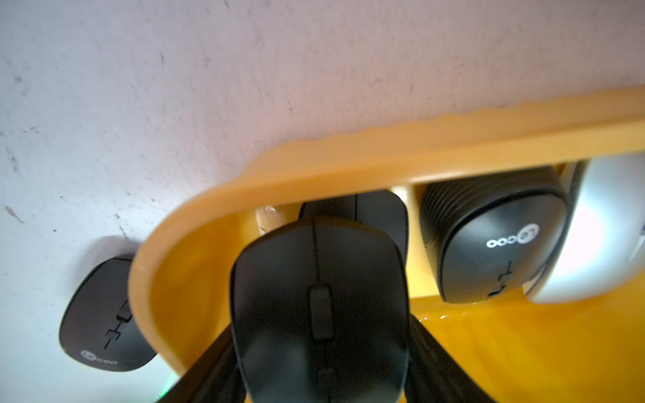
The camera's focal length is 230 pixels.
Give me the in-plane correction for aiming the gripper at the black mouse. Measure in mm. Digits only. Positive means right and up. (-1, +33)
